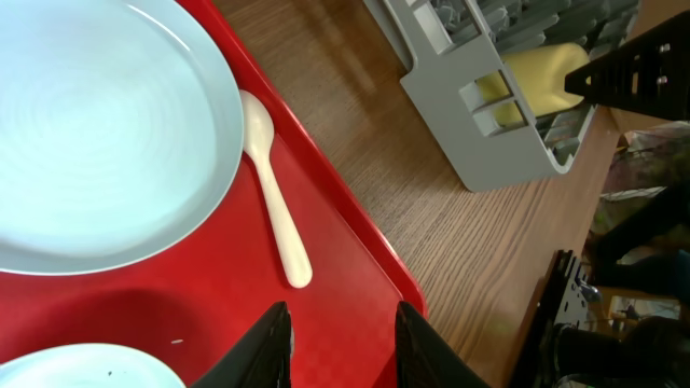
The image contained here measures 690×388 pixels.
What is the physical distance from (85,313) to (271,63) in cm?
21.7

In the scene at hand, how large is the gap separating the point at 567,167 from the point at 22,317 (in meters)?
0.43

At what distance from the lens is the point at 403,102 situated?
1.213 ft

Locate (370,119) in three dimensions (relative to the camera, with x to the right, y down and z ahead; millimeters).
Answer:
(24, -74, 341)

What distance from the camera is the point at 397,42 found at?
14.14 inches

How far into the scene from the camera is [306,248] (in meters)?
0.28

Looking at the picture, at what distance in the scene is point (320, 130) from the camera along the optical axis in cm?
30.8

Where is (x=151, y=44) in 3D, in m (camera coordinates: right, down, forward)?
(-0.130, -0.101, 0.232)

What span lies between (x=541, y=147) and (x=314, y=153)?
0.697 ft

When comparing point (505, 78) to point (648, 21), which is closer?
point (505, 78)

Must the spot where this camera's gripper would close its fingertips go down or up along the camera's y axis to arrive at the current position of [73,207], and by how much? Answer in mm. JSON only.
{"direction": "up", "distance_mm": 27}

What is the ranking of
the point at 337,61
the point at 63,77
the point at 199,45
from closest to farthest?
1. the point at 63,77
2. the point at 199,45
3. the point at 337,61

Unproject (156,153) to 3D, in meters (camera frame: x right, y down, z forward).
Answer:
(-0.124, -0.027, 0.228)

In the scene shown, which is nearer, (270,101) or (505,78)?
(270,101)

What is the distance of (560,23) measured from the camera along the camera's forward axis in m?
0.49

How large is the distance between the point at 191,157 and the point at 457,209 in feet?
0.94

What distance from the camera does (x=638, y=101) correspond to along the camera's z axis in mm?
246

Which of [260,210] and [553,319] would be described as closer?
[260,210]

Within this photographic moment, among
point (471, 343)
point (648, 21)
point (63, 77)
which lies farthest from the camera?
point (648, 21)

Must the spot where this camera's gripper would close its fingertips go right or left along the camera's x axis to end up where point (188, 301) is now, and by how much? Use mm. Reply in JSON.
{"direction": "left", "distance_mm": 104}

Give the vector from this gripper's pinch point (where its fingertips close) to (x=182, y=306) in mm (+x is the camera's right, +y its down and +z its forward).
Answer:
(-106, 40, 134)

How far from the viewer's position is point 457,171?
40.4 centimetres

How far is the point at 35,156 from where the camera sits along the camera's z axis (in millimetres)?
194

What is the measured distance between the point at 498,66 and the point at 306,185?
19.4 cm

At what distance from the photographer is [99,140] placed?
21.2cm

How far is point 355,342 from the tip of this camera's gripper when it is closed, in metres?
0.23

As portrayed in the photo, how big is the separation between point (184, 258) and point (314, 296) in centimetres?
10.4
